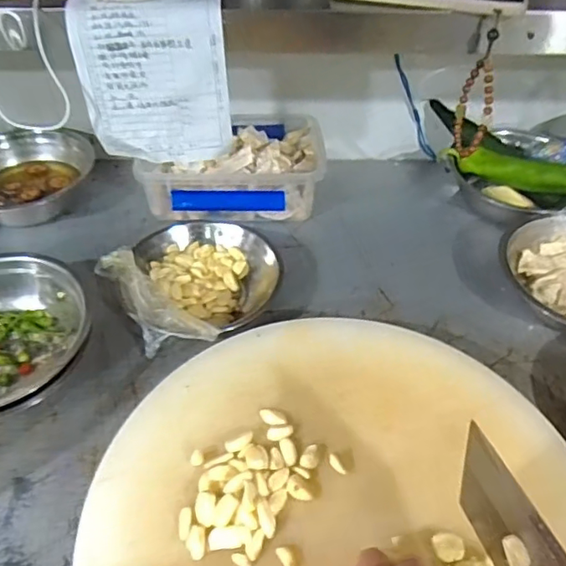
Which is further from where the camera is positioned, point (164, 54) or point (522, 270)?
point (522, 270)

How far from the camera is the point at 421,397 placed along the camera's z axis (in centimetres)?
52.4

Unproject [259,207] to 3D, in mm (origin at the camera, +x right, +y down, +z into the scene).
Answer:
(-33, -104, 758)

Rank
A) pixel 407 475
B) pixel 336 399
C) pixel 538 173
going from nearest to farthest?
pixel 407 475, pixel 336 399, pixel 538 173

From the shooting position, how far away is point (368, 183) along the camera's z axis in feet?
2.749

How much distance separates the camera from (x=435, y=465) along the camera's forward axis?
1.570ft

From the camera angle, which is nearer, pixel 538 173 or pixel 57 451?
pixel 57 451

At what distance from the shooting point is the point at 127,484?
464 millimetres

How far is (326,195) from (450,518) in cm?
49.6

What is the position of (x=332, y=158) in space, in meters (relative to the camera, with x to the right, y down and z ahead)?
(0.081, -0.202, 0.899)

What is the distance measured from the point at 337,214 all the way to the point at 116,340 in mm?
351

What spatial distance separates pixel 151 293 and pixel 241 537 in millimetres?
297

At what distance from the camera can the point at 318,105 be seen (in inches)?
34.35

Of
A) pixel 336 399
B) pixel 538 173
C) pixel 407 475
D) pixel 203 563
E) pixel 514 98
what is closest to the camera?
pixel 203 563

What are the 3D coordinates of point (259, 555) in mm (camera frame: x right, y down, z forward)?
(-18, 210, 427)

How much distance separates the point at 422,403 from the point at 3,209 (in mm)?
597

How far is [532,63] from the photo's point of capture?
81.2 cm

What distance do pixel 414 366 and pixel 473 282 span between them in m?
0.209

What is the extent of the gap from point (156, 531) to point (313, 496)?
129 mm

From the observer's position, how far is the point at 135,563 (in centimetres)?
42.1

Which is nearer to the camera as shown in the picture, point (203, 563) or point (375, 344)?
point (203, 563)

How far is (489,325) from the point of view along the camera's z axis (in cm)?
65.7

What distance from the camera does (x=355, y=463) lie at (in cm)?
48.4
